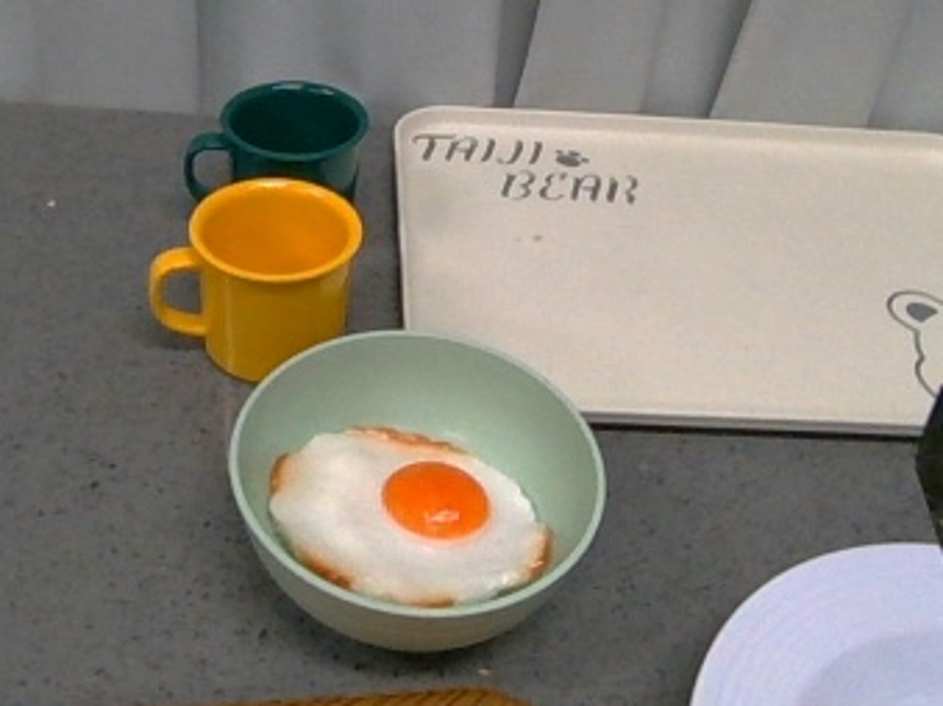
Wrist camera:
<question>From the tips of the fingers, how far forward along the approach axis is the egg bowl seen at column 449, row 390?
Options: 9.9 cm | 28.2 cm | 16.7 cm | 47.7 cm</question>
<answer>28.2 cm</answer>
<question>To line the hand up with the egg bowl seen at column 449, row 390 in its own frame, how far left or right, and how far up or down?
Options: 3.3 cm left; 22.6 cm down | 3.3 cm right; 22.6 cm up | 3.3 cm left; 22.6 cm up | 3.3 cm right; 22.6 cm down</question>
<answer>3.3 cm right; 22.6 cm down</answer>
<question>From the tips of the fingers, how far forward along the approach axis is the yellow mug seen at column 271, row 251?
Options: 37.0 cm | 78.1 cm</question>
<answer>37.0 cm</answer>
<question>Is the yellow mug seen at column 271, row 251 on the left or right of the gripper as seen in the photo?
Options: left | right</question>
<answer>left</answer>
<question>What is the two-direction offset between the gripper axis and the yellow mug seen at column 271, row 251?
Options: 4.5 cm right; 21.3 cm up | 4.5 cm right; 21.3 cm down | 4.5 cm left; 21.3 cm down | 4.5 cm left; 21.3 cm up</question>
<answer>4.5 cm left; 21.3 cm down</answer>
